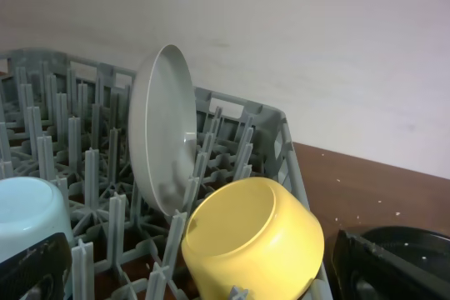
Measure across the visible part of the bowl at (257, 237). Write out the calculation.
True size ≈ 10.8 cm
Edges: (183, 238), (323, 238)
Size in pixels = 323 - 183 = 140 px
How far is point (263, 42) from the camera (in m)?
0.54
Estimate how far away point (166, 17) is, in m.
0.54
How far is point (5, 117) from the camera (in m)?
0.42
